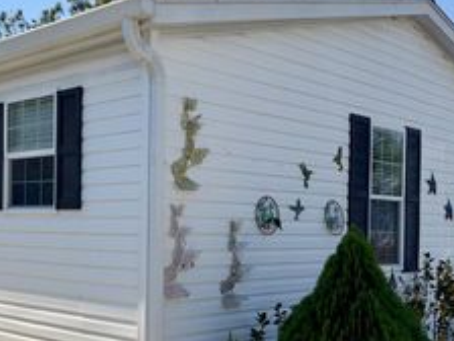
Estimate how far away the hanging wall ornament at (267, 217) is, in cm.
595.7
